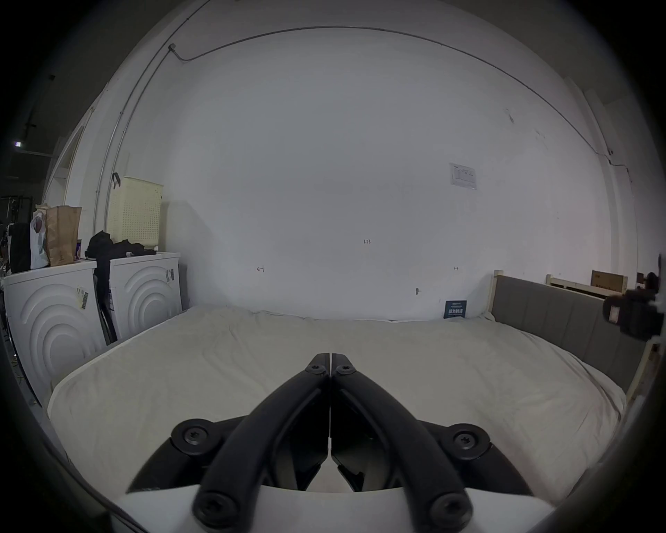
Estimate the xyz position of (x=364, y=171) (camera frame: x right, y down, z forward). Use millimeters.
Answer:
(186, -578, 1088)

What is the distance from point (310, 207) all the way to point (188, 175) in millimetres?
1027

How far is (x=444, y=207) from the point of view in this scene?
1.089 metres

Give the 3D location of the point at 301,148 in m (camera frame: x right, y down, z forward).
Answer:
(-0.196, -0.746, 1.084)

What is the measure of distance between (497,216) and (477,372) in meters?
1.146

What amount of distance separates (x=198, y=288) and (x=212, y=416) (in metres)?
1.123

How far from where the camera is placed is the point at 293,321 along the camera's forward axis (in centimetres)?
101.2

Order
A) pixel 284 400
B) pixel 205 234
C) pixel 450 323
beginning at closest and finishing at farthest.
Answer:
pixel 284 400, pixel 450 323, pixel 205 234

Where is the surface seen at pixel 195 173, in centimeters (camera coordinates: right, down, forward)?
(-102.0, -69.8, 112.3)

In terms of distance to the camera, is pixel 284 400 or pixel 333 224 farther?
pixel 333 224

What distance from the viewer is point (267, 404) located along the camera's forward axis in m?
0.060

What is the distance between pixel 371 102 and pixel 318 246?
3.523ft

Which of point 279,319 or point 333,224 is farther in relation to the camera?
point 333,224

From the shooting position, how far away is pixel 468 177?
1058 millimetres

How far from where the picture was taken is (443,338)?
32.41 inches

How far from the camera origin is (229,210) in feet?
3.744

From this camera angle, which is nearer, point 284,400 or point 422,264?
point 284,400

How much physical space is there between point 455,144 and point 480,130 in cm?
36.6

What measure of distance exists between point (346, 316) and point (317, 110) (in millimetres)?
1365

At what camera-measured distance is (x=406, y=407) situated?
16.52 inches

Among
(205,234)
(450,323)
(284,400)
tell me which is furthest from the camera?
(205,234)

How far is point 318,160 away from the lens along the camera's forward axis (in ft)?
3.574

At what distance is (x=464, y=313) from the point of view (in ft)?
3.756
